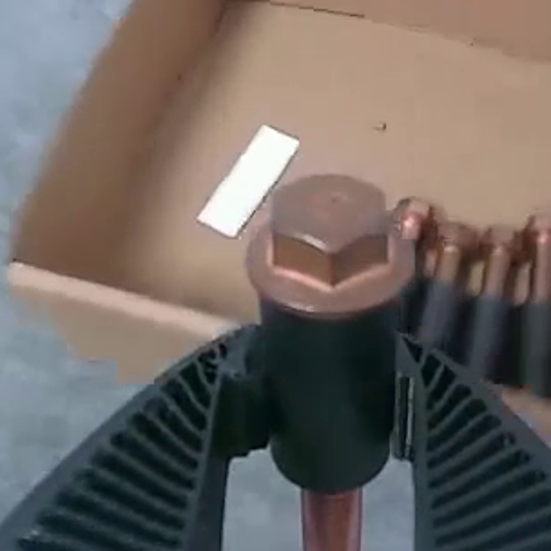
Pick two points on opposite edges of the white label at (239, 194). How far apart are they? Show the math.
True size ≈ 5.1 cm
Opposite edges: (214, 230), (284, 133)
Size in the image = √((284 − 214)² + (230 − 133)²) = 120 px
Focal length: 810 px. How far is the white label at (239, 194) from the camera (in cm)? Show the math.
Depth = focal length × true size / size in the image = 810 × 5.1 / 120 = 34.4 cm
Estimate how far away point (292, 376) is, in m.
0.113
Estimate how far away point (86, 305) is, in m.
0.240
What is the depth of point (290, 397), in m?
0.116
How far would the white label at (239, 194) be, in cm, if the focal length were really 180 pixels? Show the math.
Depth = focal length × true size / size in the image = 180 × 5.1 / 120 = 7.6 cm
